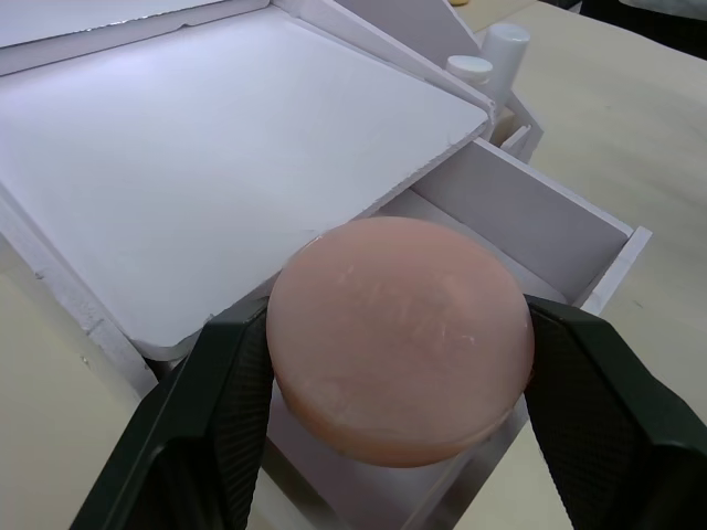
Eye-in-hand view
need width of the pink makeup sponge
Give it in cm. 5.4 centimetres
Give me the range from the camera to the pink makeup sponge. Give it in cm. 8.5 centimetres
